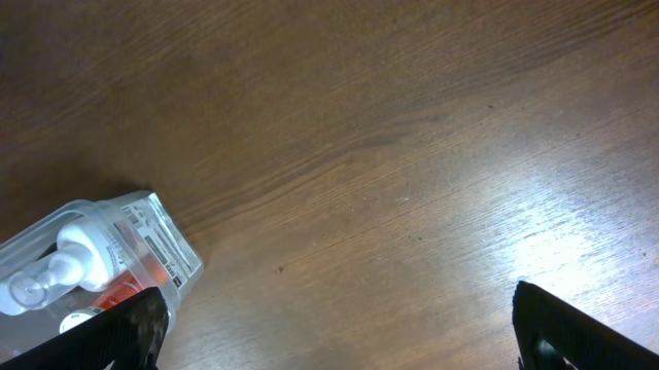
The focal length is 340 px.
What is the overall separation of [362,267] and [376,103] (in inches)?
6.86

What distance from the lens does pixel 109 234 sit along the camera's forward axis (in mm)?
265

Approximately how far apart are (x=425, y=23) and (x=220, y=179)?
0.825 ft

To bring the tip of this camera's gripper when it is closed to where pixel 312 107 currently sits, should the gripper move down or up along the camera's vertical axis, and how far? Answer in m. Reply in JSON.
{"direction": "up", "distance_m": 0.110}

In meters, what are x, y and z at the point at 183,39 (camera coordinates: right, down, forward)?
(-0.138, -0.140, 0.321)

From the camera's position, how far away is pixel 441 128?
32.5cm

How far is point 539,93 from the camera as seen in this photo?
313 millimetres

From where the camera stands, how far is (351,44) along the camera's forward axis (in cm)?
31.3

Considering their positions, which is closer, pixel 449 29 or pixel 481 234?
pixel 449 29

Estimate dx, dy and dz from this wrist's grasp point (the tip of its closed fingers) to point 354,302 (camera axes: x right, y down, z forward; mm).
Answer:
(32, 98, 279)

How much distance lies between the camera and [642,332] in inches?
14.18

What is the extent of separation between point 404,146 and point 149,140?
0.261 m

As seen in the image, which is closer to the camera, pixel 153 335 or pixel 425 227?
pixel 153 335

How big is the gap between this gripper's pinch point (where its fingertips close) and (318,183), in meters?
0.253

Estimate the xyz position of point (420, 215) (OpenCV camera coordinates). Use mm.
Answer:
(97, 33, 346)

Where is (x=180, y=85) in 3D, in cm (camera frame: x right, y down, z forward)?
(-14.5, -9.8, 33.1)

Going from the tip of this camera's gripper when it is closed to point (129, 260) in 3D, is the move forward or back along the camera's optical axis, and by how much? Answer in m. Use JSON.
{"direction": "forward", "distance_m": 0.176}

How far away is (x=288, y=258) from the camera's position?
0.366 meters

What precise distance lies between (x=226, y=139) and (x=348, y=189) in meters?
0.135

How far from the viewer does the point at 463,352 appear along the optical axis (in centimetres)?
37.9

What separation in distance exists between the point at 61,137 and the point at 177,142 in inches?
5.04

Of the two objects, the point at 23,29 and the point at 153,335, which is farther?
the point at 23,29

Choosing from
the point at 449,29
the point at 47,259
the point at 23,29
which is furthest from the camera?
the point at 23,29

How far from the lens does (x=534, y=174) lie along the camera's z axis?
330mm

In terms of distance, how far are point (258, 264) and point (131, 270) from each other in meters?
0.132

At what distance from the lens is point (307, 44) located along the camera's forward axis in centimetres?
31.6

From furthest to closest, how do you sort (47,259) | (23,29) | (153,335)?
1. (23,29)
2. (47,259)
3. (153,335)
